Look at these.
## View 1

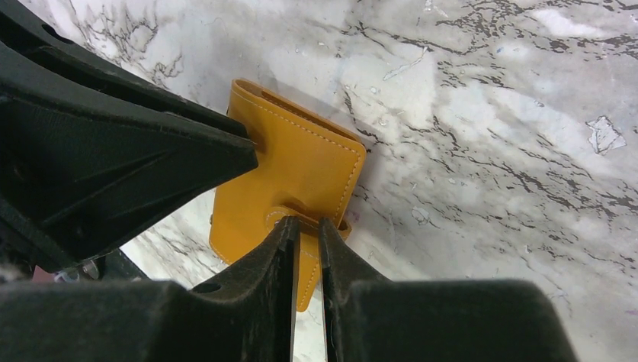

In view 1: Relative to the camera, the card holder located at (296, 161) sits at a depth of 15.1 centimeters.
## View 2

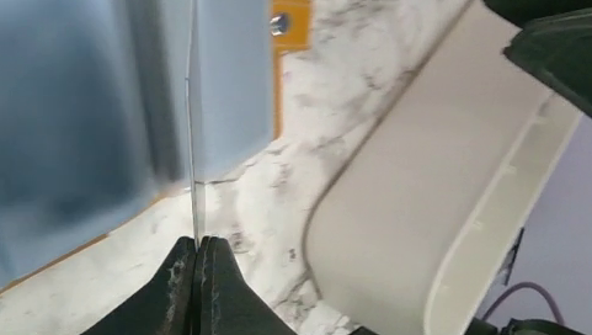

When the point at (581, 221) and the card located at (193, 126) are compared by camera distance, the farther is the point at (581, 221).
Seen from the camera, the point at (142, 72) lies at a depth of 17.4 centimeters.
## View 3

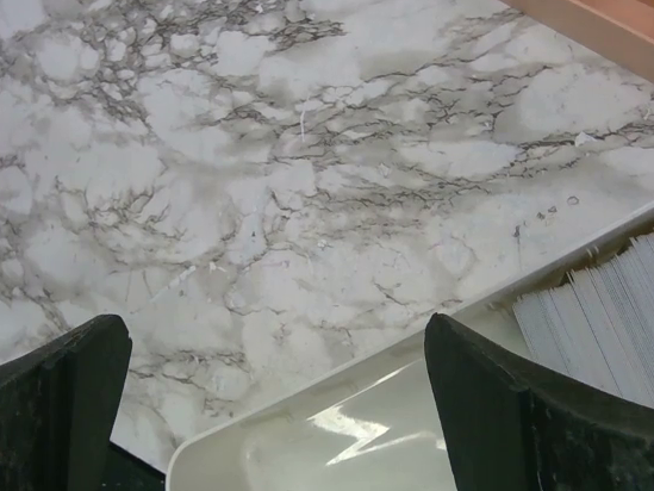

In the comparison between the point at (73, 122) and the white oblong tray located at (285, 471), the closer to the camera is the white oblong tray located at (285, 471).
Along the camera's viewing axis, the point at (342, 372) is 30.1 centimeters out.
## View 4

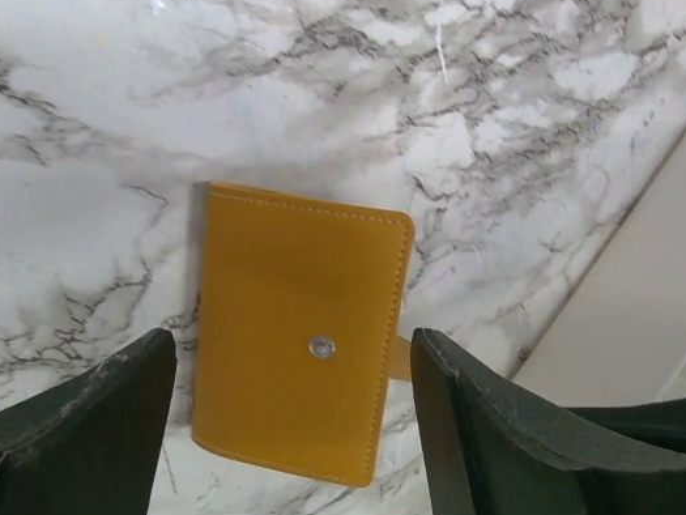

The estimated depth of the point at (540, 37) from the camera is 28.9 centimeters.
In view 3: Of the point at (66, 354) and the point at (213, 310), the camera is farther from the point at (213, 310).
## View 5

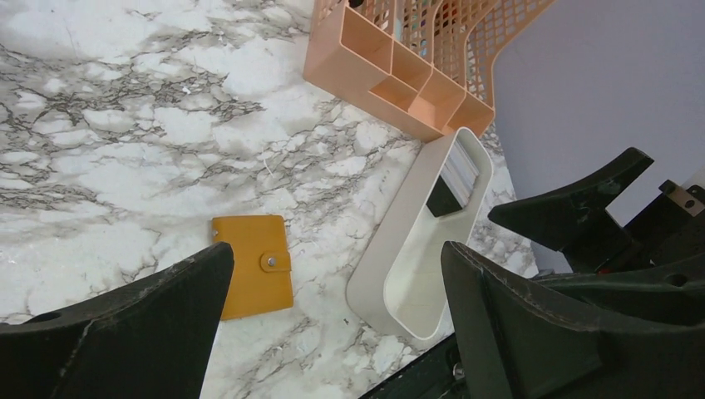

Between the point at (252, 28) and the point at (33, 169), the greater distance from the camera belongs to the point at (252, 28).
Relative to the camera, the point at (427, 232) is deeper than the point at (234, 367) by 20.7 centimeters.
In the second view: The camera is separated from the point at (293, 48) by 22.7 centimeters.
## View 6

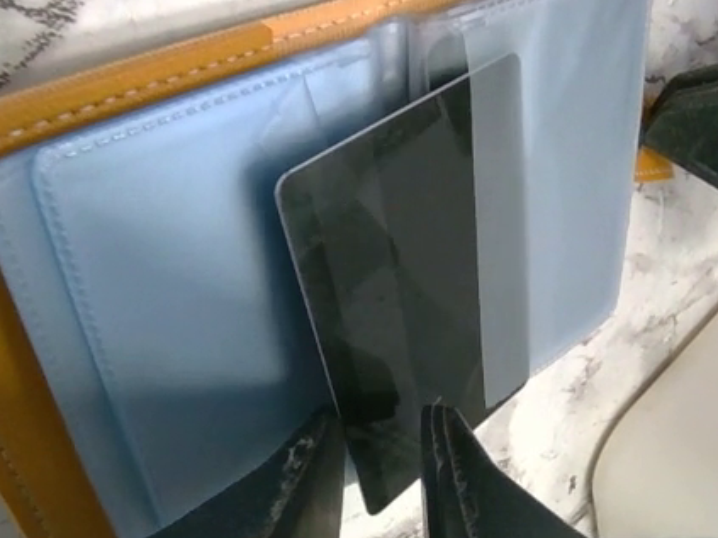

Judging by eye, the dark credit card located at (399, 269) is 13.1 centimeters from the camera.
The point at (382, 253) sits 12.7 centimeters from the camera.
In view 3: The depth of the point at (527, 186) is 32.5 centimeters.
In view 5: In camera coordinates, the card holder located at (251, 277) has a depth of 37.4 centimeters.
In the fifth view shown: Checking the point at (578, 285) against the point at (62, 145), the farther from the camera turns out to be the point at (62, 145).
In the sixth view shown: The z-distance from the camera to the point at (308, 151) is 11.6 centimeters.
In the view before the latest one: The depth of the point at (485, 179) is 58.5 centimeters.
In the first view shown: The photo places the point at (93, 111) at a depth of 10.0 centimeters.
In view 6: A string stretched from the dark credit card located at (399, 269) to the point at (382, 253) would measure 0.6 centimeters.
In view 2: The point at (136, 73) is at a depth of 17.2 centimeters.
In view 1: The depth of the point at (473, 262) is 14.0 centimeters.
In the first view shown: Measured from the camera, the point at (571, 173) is 11.2 centimeters away.
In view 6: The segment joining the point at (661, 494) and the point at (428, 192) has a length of 17.0 centimeters.
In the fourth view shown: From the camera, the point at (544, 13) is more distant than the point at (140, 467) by 17.0 centimeters.
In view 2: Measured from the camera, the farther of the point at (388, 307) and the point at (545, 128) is the point at (545, 128).
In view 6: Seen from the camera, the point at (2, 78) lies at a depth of 9.5 centimeters.
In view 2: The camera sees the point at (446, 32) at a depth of 38.8 centimeters.
